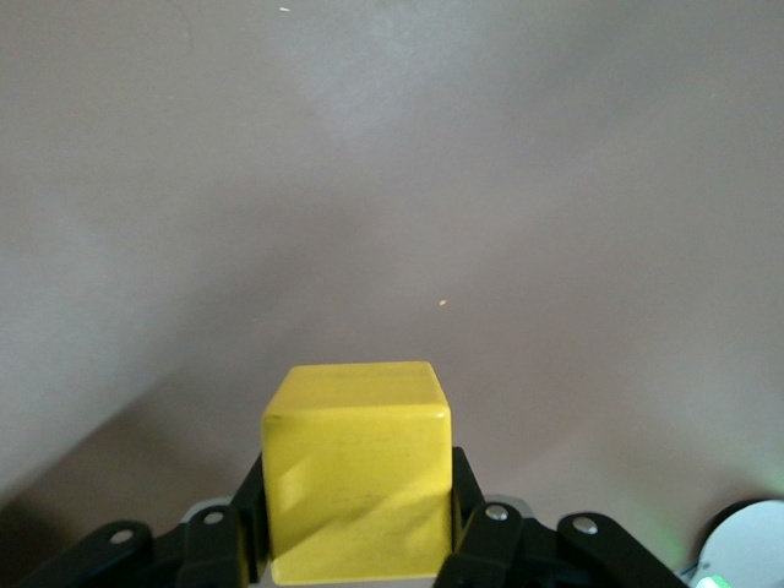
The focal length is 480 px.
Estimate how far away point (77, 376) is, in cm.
41.8
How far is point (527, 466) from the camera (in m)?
0.522
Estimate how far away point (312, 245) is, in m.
0.415
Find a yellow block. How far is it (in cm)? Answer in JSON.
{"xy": [358, 434], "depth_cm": 12.2}
